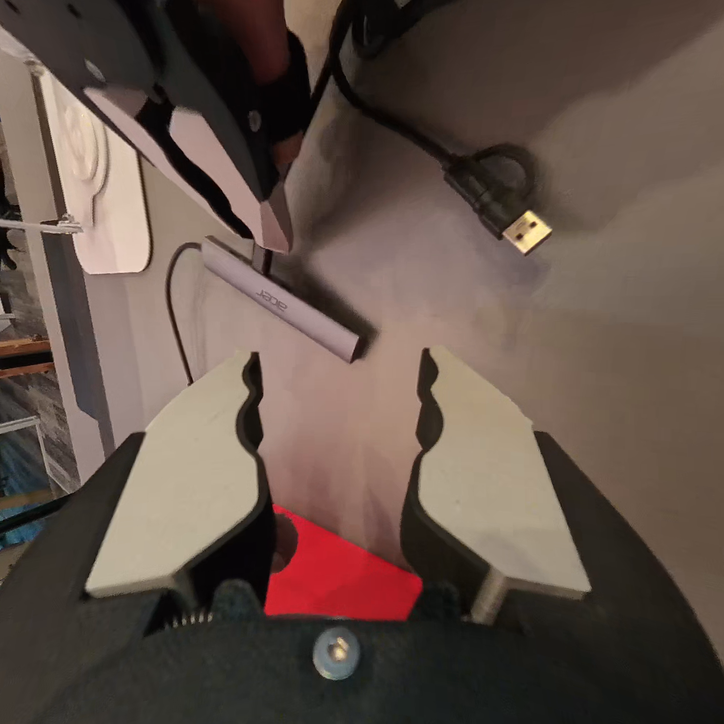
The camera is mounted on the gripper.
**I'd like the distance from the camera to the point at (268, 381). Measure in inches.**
11.0

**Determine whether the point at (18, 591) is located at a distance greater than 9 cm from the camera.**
Nope

